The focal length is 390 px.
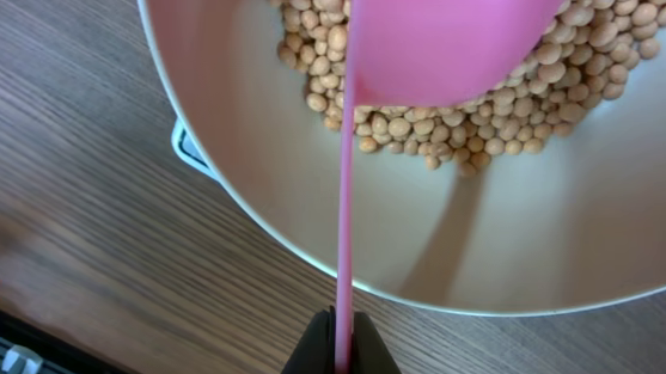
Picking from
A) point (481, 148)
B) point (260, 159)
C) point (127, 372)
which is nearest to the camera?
point (260, 159)

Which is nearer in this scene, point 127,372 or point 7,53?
point 7,53

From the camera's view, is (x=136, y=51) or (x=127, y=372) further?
(x=127, y=372)

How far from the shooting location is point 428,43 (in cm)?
9.8

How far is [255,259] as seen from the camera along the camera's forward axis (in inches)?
10.17

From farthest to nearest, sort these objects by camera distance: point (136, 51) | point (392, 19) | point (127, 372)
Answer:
point (127, 372)
point (136, 51)
point (392, 19)

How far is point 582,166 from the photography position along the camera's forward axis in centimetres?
13.4

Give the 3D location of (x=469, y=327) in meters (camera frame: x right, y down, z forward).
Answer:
(0.091, 0.094, 0.256)

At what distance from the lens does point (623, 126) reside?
128 mm

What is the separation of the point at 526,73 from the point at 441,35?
0.153ft

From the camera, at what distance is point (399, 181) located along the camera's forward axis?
0.151 meters

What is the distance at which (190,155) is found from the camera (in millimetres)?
209

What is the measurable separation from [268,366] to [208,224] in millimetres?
137

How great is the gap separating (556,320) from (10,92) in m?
0.359

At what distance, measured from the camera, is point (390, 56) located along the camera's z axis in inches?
3.93

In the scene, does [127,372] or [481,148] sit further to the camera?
[127,372]

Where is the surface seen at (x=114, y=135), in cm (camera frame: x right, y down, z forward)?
(-12.9, -3.0, 23.1)

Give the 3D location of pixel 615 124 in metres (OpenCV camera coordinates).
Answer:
(0.097, -0.021, 0.130)

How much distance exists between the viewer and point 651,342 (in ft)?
0.777

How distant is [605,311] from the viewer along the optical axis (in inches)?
9.11

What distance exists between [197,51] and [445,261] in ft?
0.322

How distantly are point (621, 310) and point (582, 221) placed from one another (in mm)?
155

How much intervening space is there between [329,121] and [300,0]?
0.043m
